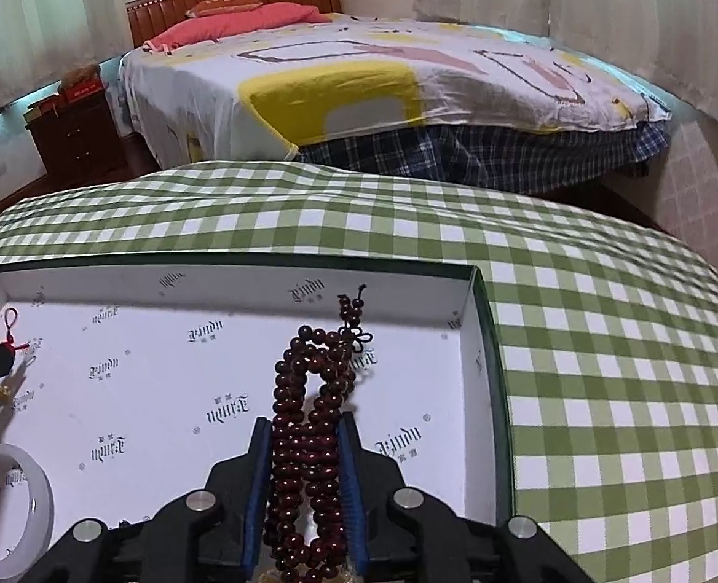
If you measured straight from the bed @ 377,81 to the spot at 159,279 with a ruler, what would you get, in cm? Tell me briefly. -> Straight line: 33.9 centimetres.
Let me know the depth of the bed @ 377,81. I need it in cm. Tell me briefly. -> It's about 38.6 centimetres away.
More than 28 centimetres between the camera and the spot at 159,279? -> Nope.
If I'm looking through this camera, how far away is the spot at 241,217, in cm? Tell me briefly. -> I'd say 23.8 centimetres.
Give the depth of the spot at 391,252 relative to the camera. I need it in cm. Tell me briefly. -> 21.9 centimetres from the camera.
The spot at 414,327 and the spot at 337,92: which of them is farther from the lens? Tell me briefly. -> I think the spot at 337,92.
